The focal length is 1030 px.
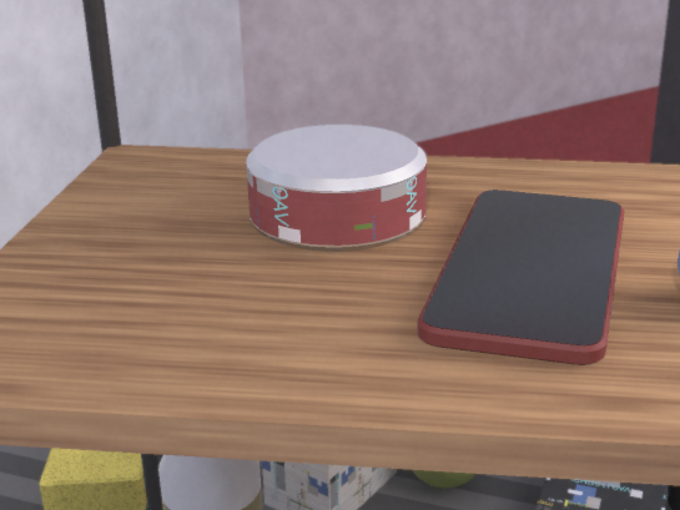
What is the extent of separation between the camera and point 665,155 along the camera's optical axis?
237.0cm

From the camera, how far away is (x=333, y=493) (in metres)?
0.74

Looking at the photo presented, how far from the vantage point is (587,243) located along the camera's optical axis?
0.45 metres

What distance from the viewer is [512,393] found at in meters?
0.36

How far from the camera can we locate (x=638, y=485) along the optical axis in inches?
28.98

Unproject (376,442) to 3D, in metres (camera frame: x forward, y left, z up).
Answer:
(0.342, -0.012, -0.062)

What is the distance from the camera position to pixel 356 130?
0.51 m

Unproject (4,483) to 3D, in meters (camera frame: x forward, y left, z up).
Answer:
(0.825, 0.264, -0.180)

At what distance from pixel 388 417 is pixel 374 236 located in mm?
132

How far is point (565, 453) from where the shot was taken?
333 millimetres

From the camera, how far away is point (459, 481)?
781 mm

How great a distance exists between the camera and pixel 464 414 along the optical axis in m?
0.35

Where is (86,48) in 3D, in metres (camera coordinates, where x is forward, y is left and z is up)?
(1.089, 0.262, 0.215)
